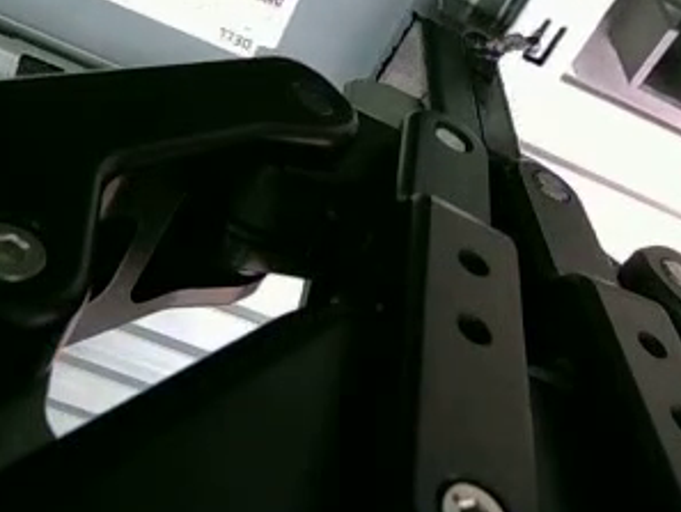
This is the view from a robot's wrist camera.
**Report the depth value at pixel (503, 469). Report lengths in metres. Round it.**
The depth is 0.07 metres.

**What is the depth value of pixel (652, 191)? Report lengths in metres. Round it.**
It's about 0.43 metres away.

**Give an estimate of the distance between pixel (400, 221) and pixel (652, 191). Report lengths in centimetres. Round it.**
About 36 centimetres apart.

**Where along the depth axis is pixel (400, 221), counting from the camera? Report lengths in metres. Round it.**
Around 0.10 metres.

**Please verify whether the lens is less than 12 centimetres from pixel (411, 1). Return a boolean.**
false

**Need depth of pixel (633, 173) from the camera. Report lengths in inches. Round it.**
The camera is 17 inches from pixel (633, 173).

